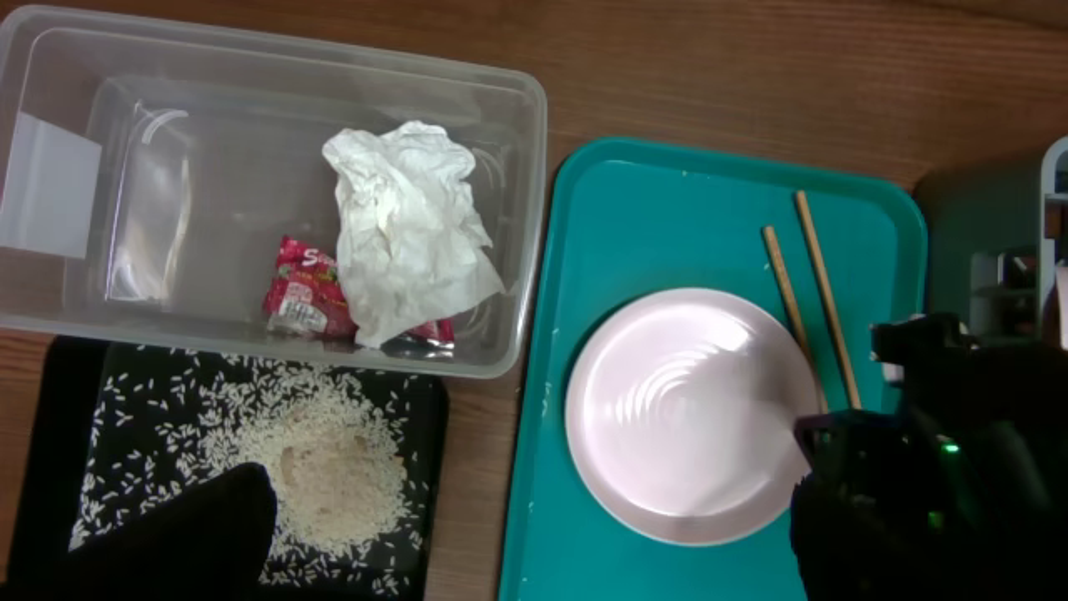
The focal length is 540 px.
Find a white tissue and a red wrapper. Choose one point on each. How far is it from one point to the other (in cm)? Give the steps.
White tissue: at (418, 274), depth ≈ 37.5 cm
Red wrapper: at (306, 308), depth ≈ 37.6 cm
Offset across the image ≈ 8.1 cm
Depth offset = 37.6 - 37.5 = 0.1 cm
Straight-line distance = sqrt(offset across the image^2 + depth offset^2) = sqrt(8.1^2 + 0.1^2) = 8.1 cm
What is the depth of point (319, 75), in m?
0.359
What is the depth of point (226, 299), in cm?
40.2
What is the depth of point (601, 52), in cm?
43.8
